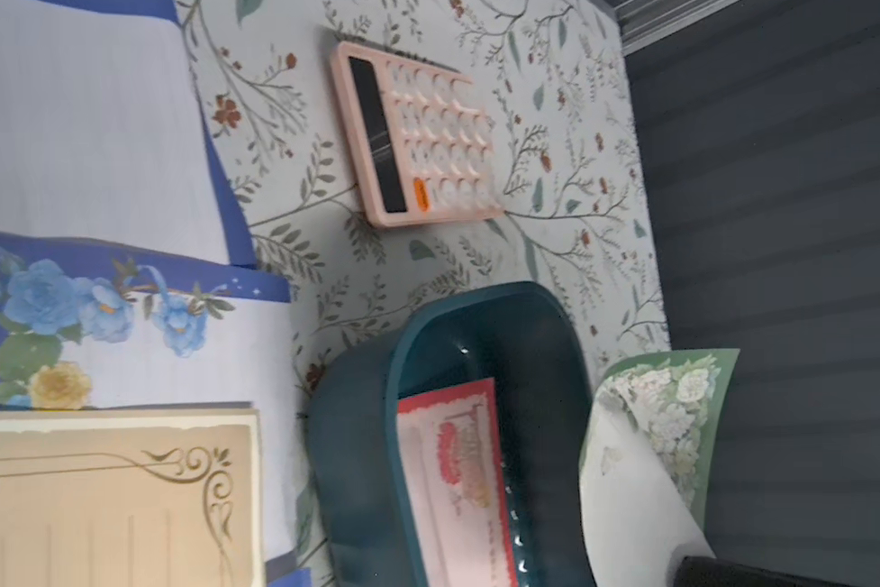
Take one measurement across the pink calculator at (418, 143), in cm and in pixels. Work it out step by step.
Physical span ≈ 8.7 cm
Endpoints: (408, 57), (427, 222)
Span in pixels = √((427 - 408)² + (222 - 57)²) = 166 px
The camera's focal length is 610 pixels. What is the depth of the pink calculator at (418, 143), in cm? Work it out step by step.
Depth = focal length · physical span / span in pixels = 610 · 8.7 / 166 = 32.0 cm
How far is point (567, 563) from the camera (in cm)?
35.1
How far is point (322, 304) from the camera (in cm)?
28.5
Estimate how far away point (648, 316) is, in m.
0.600
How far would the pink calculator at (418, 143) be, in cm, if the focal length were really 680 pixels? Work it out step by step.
Depth = focal length · physical span / span in pixels = 680 · 8.7 / 166 = 35.6 cm
